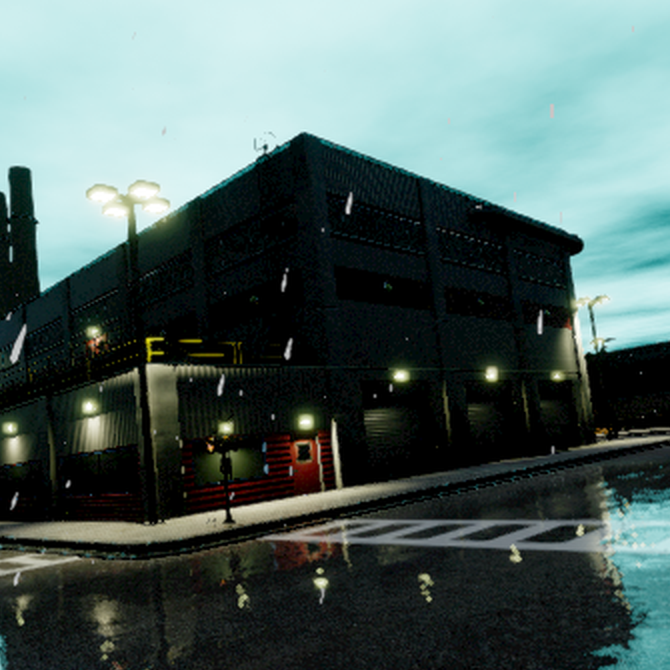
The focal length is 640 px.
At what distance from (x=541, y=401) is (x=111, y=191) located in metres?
29.1

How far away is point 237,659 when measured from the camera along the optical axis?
6083 mm

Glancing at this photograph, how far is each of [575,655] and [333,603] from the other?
346 centimetres

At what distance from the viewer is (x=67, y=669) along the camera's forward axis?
6360 millimetres

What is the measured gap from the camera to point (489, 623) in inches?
250

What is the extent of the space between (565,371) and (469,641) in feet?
126

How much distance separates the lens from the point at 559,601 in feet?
22.5

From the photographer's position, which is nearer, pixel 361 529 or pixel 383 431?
pixel 361 529

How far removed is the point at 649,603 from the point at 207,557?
8903 mm

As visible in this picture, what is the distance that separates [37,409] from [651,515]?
23.8 meters

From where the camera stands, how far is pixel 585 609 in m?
6.47

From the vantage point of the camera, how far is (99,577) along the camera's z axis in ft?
38.9

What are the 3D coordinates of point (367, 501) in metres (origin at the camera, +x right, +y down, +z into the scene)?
(0.95, 4.92, 18.38)

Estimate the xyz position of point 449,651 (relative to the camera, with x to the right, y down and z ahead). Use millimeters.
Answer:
(1046, 2906, 5642)

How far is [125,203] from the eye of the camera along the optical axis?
20.3m

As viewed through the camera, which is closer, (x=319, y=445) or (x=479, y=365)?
(x=319, y=445)

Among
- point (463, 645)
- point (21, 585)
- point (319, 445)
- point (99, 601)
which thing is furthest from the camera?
point (319, 445)

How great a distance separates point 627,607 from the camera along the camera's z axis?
6.38 m

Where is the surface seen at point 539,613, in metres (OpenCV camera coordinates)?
(2.15, 2.95, 6.51)

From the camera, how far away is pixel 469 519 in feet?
47.0

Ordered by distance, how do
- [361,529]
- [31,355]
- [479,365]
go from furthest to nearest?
[31,355] > [479,365] > [361,529]

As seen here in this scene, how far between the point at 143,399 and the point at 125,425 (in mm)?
3113

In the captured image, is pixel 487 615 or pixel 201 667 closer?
pixel 201 667
